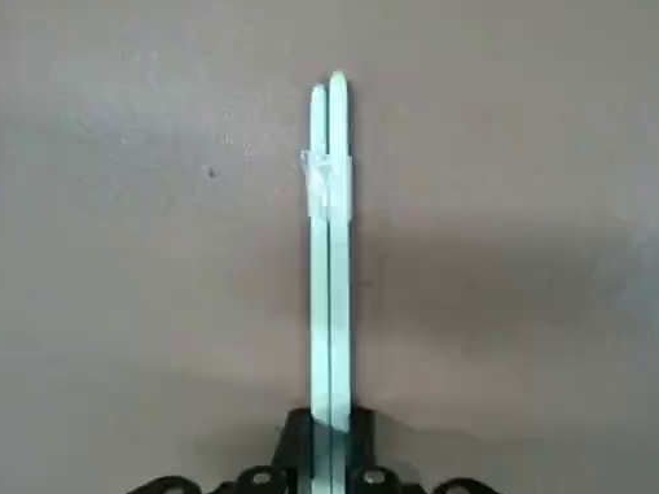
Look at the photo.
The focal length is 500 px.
1. How far apart are the spot at <649, 222> and the spot at <385, 75> in real space, point to point, in metres?
0.087
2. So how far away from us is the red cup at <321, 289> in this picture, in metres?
Not in view
3. Where in the image do you see the pale straight wooden chopsticks, and how far from the camera (in metres)?
<330, 254>, 0.147 m
